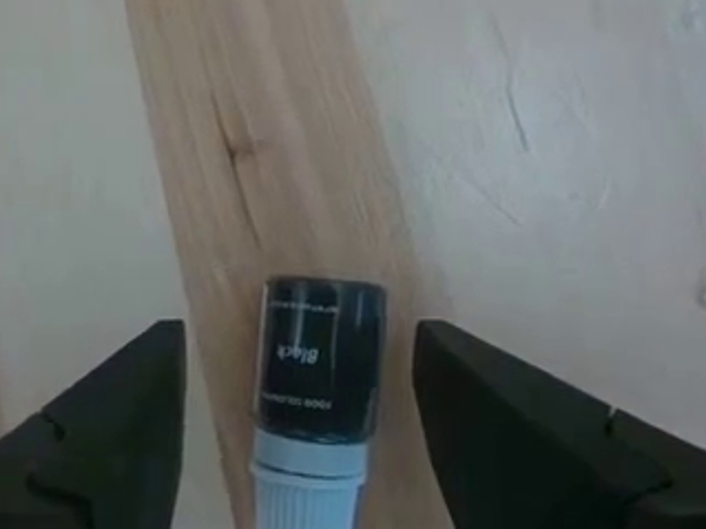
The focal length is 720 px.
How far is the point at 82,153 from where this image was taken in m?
0.121

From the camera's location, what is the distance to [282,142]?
0.124 m

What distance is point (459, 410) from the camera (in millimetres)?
94

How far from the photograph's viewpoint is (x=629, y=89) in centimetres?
13.0

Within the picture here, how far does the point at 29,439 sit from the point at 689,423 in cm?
10.6

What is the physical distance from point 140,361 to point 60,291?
4.2cm

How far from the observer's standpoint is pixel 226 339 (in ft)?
0.400

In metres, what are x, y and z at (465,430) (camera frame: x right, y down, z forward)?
(0.013, 0.020, 0.092)

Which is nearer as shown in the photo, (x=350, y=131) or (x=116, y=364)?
(x=116, y=364)

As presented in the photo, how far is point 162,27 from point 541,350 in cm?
8.5

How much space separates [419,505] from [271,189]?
58mm

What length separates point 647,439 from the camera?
0.074 metres

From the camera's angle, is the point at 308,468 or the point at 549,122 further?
the point at 549,122

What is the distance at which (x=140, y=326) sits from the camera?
4.74 inches

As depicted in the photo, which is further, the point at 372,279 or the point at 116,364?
the point at 372,279

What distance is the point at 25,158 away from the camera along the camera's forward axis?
0.393 feet

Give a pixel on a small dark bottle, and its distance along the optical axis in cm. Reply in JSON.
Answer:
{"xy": [313, 408], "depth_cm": 10.6}

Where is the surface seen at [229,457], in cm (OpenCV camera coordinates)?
(-2.1, 3.2, 12.1)
